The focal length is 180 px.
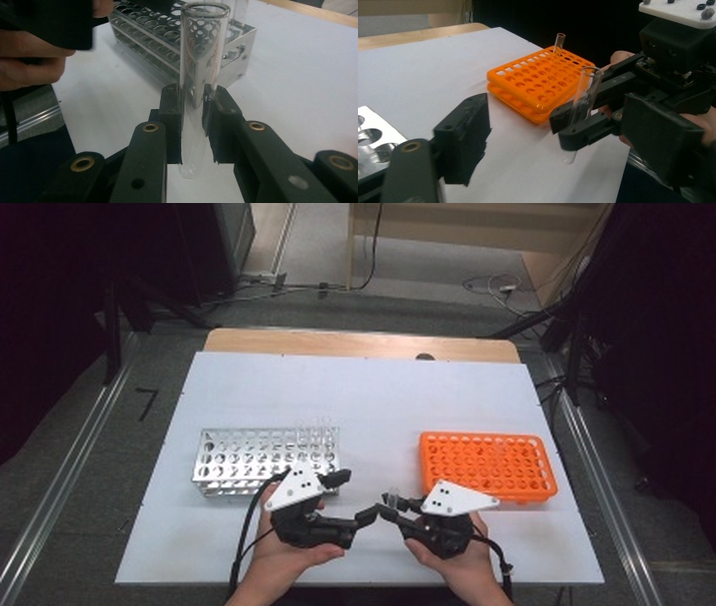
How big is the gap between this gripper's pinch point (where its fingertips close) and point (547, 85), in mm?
206

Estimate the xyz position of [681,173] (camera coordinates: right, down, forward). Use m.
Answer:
(0.055, 0.027, 0.070)

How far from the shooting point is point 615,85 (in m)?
0.162

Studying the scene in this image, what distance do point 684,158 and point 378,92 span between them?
36.7cm

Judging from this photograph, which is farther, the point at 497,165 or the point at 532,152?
the point at 532,152

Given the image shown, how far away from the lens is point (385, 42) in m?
0.421

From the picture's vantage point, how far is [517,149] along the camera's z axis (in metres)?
0.260

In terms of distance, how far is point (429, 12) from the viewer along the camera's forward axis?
59.23 inches

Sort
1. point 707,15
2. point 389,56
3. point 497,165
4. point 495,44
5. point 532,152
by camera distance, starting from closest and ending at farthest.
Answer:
point 707,15 → point 497,165 → point 532,152 → point 389,56 → point 495,44

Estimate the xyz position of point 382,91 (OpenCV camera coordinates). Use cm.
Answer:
(-24.0, -1.5, 28.1)

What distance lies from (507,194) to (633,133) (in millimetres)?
170

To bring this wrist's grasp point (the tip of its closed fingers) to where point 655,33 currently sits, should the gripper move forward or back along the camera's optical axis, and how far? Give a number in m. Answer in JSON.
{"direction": "forward", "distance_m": 0.022}

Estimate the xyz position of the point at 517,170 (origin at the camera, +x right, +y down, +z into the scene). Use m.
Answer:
(-0.025, 0.088, 0.235)

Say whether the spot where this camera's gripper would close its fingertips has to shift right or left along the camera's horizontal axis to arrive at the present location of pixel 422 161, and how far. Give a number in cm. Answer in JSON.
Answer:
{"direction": "left", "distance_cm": 4.6}

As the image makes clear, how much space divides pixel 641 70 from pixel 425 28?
2.330m

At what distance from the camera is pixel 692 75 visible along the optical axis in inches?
5.44

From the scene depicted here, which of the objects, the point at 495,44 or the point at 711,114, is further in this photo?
the point at 495,44

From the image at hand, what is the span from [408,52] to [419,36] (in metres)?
0.129

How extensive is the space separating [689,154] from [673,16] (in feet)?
0.320

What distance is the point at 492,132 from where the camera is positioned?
274mm

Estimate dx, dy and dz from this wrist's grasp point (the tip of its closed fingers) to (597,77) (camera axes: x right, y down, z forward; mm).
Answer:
(32, -19, 15)

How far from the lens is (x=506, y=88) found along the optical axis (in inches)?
11.48

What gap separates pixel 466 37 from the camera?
49.9cm

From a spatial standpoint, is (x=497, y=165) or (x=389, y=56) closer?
(x=497, y=165)

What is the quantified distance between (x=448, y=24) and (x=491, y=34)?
155.6cm

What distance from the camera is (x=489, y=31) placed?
56.7 centimetres

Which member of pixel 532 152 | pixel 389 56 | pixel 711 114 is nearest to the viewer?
pixel 711 114
